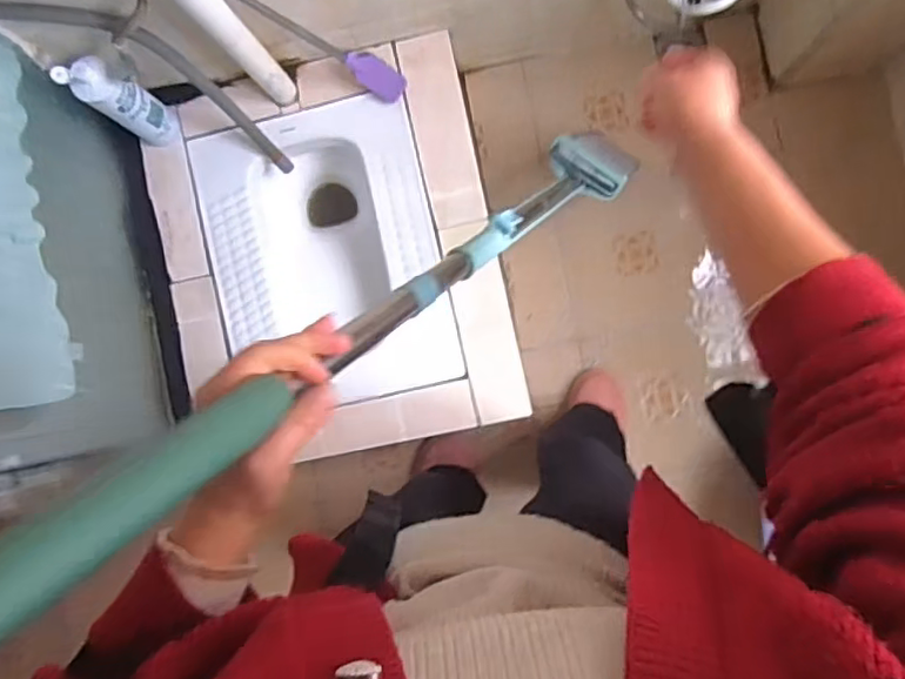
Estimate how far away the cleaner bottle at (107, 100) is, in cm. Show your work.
Opposite edges: (60, 66), (176, 143)
True span ≈ 23.5 cm
Span in the image = √((176 − 60)² + (143 − 66)²) = 139 px
Focal length ≈ 690 px
Distance from the camera = focal length × true span ÷ span in the image = 690 × 23.5 ÷ 139 = 116.7 cm
